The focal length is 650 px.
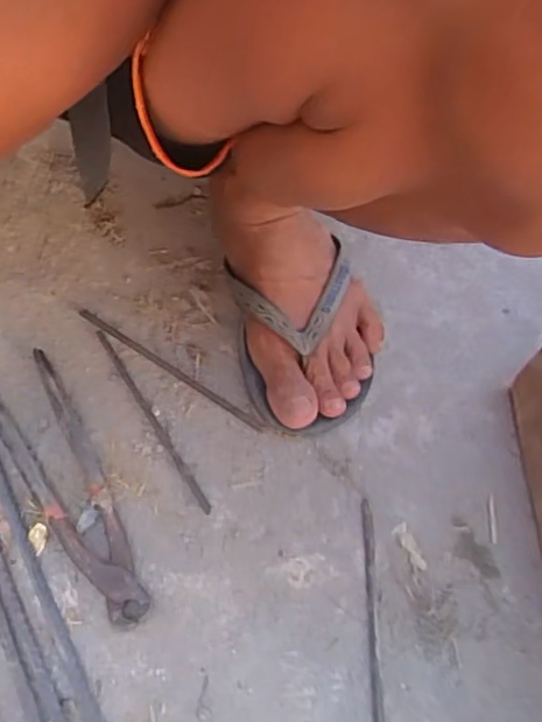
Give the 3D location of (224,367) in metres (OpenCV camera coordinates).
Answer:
(-0.043, 0.006, 0.528)

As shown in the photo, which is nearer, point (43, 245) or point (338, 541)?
point (338, 541)

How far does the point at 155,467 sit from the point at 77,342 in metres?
0.125

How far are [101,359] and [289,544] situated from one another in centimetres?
20.4

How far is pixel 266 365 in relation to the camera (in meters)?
0.500

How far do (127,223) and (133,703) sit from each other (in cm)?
39.1

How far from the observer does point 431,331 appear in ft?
1.874

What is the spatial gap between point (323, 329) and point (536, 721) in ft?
0.955

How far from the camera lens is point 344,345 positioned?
52.1cm

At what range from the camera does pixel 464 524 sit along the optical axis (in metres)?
0.495

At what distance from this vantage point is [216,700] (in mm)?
416

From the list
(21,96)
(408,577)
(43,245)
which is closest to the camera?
(21,96)

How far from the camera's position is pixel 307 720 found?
0.417 meters

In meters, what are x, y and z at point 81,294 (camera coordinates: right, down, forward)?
(-0.167, -0.057, 0.539)

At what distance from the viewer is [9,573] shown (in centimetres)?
42.0

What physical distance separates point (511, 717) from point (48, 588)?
31.0 centimetres

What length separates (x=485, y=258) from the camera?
23.84 inches

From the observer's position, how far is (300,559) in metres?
0.461

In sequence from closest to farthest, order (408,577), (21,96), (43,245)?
1. (21,96)
2. (408,577)
3. (43,245)

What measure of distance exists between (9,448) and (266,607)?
0.216 meters

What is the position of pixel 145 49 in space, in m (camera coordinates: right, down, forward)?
(-0.059, -0.140, 0.289)

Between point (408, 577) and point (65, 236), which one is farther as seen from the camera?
point (65, 236)
